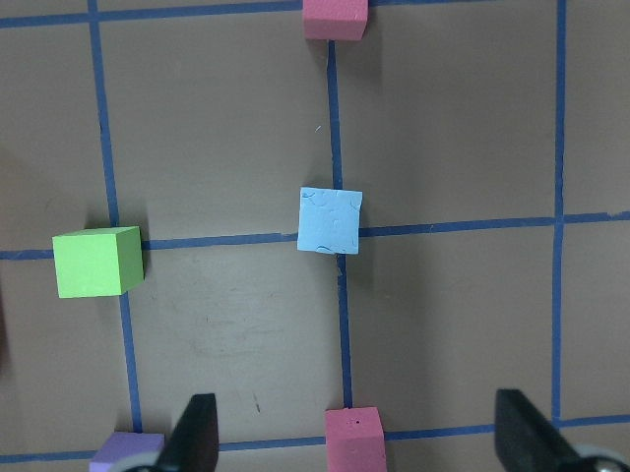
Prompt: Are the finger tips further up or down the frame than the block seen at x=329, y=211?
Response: down

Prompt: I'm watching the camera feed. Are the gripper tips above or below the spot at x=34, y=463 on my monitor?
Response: above

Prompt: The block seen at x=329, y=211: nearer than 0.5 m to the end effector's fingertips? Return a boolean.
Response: true

